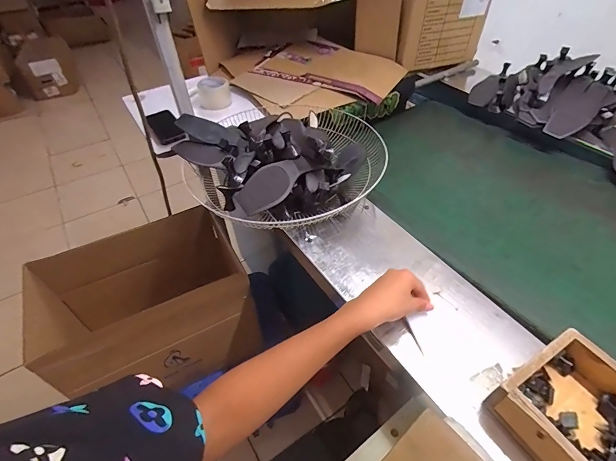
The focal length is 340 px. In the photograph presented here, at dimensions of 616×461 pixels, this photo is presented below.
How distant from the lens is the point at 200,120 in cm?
78.8

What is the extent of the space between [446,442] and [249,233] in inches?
48.78

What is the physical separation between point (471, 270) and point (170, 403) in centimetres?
58.6

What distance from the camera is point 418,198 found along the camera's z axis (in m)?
0.815

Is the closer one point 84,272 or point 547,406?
point 547,406

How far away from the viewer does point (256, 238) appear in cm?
155.2

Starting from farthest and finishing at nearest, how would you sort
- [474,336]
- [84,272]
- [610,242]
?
[84,272] > [610,242] > [474,336]

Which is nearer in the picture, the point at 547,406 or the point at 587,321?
the point at 547,406

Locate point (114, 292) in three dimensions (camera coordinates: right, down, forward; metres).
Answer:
(-0.555, 0.177, 0.976)

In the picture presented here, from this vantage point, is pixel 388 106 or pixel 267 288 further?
pixel 267 288

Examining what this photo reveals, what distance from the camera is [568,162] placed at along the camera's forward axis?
32.59 inches

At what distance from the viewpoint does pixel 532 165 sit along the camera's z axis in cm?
84.7

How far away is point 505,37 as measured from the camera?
1727 mm

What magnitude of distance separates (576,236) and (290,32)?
119.0cm

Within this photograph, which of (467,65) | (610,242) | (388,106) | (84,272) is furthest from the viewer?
(467,65)

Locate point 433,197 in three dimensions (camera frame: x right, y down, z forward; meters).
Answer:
(0.303, -0.078, 0.819)

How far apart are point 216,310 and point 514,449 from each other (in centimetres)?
60.4

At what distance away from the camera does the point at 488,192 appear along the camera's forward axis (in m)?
0.814

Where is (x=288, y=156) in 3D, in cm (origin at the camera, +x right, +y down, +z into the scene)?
(-4.0, -14.8, 68.2)

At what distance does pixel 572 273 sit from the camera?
0.660 meters

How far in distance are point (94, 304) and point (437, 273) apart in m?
0.926

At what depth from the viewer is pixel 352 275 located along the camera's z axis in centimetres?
59.9

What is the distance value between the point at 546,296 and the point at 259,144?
621 mm
